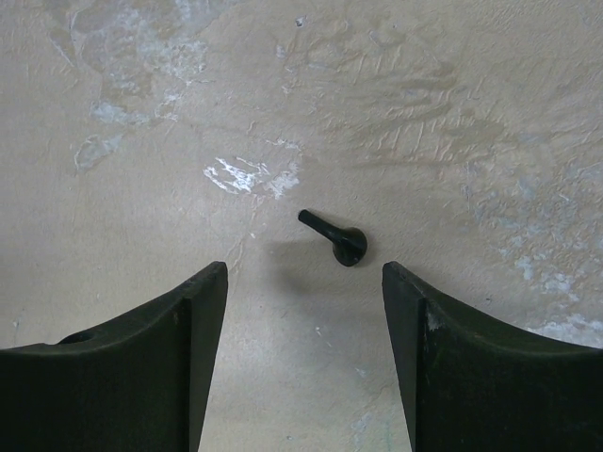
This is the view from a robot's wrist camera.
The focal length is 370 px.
Left or right: where is the tiny black earbud near (335,240) relative to the jaws?
[a] right
[b] left
=> [a] right
how far in front of the tool tip is the tiny black earbud near (335,240), along the approach
=> 0.4 inches
